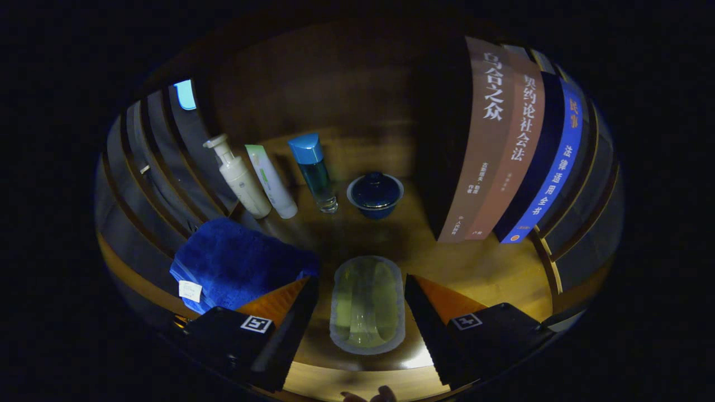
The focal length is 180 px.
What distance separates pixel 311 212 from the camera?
0.977ft

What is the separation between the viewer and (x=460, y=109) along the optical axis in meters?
0.107

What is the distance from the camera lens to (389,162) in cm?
31.1

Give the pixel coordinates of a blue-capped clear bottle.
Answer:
(315, 173)

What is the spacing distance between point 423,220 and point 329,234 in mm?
137

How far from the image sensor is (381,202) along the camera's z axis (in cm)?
22.5

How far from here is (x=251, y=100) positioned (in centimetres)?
21.4

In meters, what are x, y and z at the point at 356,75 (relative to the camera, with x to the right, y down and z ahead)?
(-0.008, -0.217, 0.193)

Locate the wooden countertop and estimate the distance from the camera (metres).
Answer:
(480, 268), 0.183 metres

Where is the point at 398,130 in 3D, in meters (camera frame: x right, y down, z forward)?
(0.059, -0.141, 0.262)

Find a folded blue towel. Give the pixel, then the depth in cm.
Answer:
[234,262], 15.8 cm

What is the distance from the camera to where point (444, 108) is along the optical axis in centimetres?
14.1

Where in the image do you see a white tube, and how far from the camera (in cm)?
[272,181], 24.1 cm

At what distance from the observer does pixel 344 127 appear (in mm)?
263

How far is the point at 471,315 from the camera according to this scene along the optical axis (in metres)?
0.063

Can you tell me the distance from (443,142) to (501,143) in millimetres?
72

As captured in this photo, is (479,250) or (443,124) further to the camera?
(479,250)

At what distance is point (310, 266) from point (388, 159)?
0.762 feet

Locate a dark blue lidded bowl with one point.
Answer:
(375, 194)

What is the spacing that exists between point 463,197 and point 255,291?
228mm

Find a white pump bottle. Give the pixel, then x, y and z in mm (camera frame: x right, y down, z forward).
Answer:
(239,178), at (-191, -53, 238)

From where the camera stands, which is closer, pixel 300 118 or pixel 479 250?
pixel 479 250

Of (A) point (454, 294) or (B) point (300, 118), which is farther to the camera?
(B) point (300, 118)
